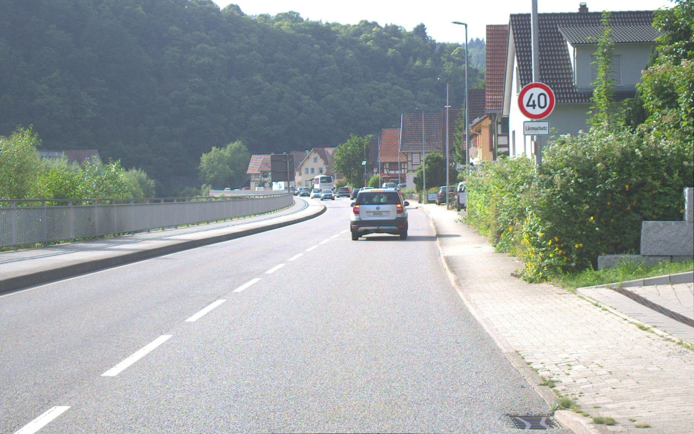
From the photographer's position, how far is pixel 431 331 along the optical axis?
1376 cm

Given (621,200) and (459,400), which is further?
(621,200)

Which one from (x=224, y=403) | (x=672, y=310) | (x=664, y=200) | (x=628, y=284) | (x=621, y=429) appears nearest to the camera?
(x=621, y=429)

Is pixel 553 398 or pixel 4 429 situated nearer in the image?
pixel 4 429

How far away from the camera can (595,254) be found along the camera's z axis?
18.9 m

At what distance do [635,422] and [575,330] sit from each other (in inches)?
210

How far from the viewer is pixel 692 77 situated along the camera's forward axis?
67.8 ft

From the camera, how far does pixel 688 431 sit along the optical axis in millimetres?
7482

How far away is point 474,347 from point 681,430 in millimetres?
4909

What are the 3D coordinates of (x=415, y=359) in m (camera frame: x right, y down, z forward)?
(0.66, 1.35, 11.44)

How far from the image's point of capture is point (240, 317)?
15.2m

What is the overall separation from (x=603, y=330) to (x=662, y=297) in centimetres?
307

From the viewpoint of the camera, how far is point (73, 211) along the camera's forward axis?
110ft

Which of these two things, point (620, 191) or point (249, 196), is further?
point (249, 196)

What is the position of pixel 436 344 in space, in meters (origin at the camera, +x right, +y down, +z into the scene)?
(0.93, 1.32, 12.52)

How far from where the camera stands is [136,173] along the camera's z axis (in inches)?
1508

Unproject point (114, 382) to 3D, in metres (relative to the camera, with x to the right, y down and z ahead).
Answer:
(-1.85, 1.35, 9.97)

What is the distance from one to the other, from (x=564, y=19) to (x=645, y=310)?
43407 millimetres

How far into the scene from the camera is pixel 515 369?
10.9 m

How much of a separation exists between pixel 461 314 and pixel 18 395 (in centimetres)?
726

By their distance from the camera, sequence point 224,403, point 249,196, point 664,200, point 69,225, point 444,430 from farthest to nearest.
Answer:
point 249,196, point 69,225, point 664,200, point 224,403, point 444,430

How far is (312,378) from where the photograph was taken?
10.2 meters

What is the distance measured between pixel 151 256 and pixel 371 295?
1183 cm
